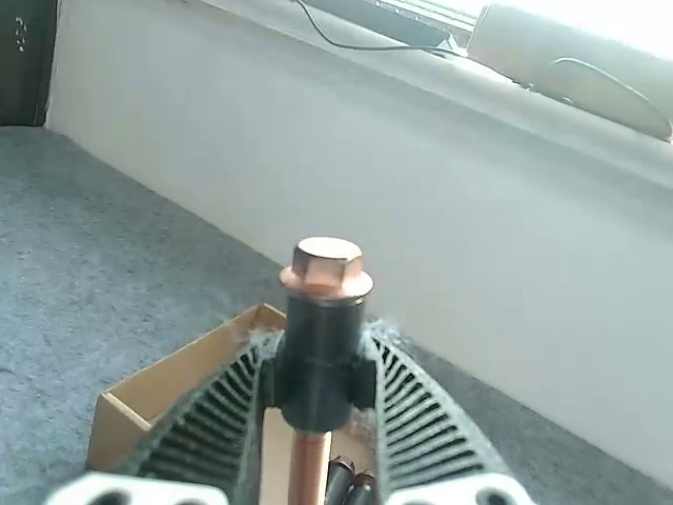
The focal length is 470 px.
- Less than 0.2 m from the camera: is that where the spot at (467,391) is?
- Nope
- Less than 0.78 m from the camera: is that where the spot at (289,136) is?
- Yep
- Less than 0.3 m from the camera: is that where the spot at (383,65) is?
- Nope
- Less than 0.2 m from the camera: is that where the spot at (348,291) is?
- Yep
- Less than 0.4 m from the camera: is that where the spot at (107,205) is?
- Nope
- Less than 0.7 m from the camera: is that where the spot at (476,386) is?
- Yep
